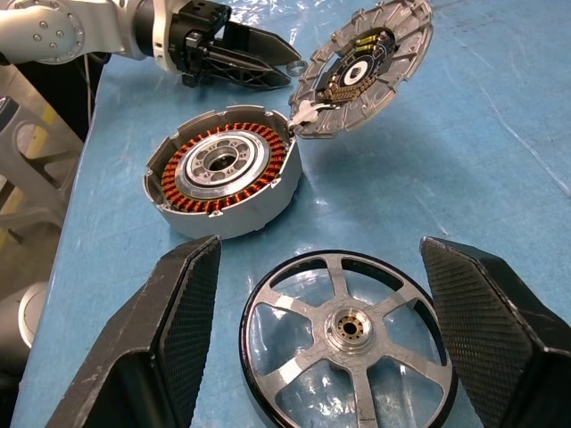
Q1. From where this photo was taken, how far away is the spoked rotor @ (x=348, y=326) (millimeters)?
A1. 138 mm or so.

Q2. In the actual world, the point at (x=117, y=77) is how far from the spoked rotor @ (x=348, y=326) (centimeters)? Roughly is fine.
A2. Close to 39 cm.

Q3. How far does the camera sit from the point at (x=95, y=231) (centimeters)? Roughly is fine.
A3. The point at (x=95, y=231) sits about 26 cm away.

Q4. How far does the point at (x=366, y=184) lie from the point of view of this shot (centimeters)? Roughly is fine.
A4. Somewhere near 22 cm.

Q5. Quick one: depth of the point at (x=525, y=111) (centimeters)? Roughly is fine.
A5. 23 cm.

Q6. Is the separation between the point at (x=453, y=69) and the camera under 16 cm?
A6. No.

